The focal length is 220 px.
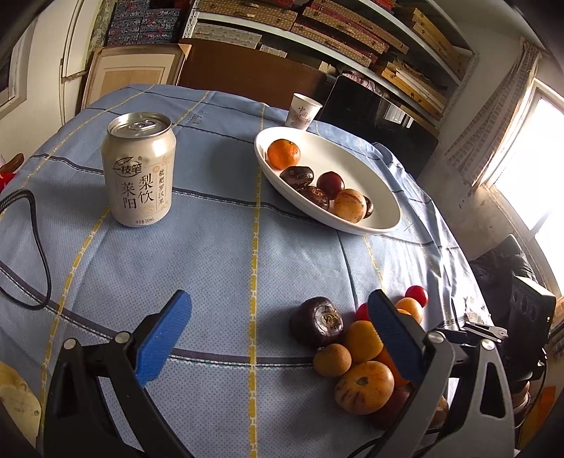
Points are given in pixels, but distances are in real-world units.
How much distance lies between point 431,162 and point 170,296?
189.0 centimetres

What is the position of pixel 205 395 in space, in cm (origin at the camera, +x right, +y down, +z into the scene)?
(-4.8, 10.7, 10.7)

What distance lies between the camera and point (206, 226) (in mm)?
201

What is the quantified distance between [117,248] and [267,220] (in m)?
0.155

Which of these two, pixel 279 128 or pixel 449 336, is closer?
pixel 449 336

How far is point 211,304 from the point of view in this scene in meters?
0.154

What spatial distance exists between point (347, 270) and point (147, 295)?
19.8 centimetres

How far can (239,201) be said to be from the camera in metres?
0.240

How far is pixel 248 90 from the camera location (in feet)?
3.390

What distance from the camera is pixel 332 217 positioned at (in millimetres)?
223

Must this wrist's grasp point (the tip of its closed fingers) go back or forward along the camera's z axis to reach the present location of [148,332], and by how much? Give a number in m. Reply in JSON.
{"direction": "back", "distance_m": 0.063}

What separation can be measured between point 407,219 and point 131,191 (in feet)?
1.499

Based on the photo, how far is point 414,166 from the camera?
138.3 centimetres

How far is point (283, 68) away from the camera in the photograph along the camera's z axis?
96.7 cm

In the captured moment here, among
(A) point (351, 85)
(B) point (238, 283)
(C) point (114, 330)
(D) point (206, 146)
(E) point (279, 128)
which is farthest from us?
(A) point (351, 85)

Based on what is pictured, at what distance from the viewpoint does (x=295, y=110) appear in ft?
1.421

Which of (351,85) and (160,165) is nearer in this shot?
(160,165)

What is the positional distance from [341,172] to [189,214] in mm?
297

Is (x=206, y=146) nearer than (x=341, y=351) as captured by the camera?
No

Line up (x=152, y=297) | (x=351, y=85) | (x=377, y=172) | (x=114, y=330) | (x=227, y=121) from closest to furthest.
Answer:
(x=114, y=330) → (x=152, y=297) → (x=227, y=121) → (x=377, y=172) → (x=351, y=85)

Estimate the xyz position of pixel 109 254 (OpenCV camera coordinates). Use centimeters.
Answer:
(-14.3, 1.8, 14.1)

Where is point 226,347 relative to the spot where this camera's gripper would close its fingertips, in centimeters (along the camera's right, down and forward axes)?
(-3.7, 4.8, 0.6)

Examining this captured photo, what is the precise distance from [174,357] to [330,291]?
0.500 feet

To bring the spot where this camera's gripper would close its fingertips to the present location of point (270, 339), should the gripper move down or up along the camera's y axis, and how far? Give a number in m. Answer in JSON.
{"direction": "down", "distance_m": 0.048}

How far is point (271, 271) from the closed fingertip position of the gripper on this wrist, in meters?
0.064

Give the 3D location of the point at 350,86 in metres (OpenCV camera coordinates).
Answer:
(0.417, -0.846, 1.002)

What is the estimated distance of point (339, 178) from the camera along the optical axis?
0.906ft
